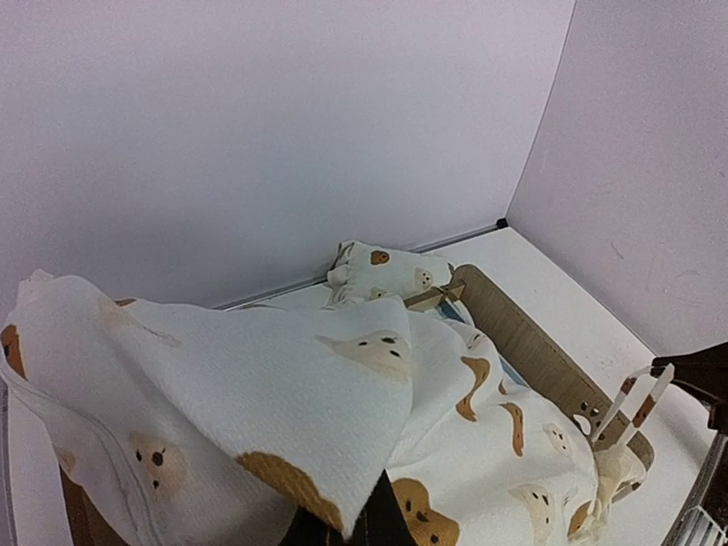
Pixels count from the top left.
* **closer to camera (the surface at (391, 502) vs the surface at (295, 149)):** The surface at (391, 502)
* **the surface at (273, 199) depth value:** 565 millimetres
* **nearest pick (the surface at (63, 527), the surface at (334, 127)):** The surface at (63, 527)
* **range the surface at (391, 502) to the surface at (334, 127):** 538 millimetres
